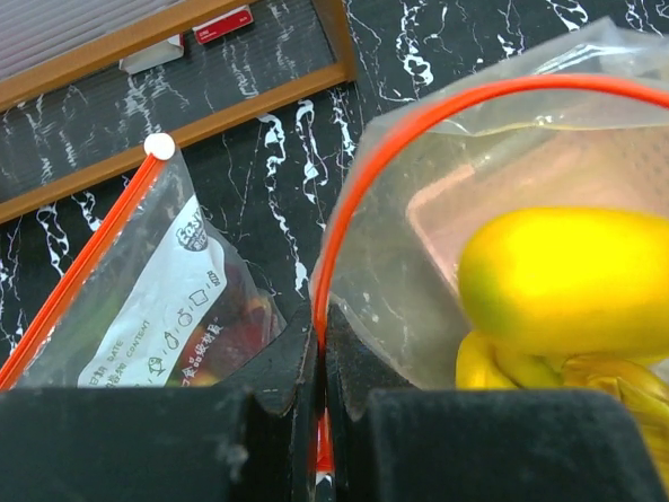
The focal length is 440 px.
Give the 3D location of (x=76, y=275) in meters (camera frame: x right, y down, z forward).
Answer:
(-0.138, 0.013, 0.232)

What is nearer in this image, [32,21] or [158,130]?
[32,21]

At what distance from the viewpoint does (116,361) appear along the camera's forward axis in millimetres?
259

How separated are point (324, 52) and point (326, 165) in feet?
0.451

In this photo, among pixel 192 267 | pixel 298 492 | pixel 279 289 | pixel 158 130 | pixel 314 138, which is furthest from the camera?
pixel 158 130

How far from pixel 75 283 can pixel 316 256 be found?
0.776 ft

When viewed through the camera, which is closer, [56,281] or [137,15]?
[137,15]

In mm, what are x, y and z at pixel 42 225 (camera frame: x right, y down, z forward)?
(-337, -30, 501)

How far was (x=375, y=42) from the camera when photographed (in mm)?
487

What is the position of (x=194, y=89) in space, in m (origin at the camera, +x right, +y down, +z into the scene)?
(-0.163, -0.188, 0.511)

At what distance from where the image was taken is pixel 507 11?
0.469 m

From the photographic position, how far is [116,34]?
34.5cm

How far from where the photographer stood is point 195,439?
0.031 metres

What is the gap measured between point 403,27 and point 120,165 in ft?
1.134

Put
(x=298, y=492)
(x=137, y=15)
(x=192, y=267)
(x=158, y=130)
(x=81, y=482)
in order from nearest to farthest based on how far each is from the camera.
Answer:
(x=81, y=482) → (x=298, y=492) → (x=192, y=267) → (x=137, y=15) → (x=158, y=130)

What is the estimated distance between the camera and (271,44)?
1.668 feet

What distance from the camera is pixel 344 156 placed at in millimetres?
458

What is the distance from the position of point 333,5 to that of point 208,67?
8.35 inches

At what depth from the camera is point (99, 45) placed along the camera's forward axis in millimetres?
345

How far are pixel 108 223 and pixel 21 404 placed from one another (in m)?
0.235

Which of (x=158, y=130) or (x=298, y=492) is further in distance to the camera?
(x=158, y=130)

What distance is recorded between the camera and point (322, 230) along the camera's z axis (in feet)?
1.449

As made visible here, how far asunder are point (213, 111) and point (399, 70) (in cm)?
21.1
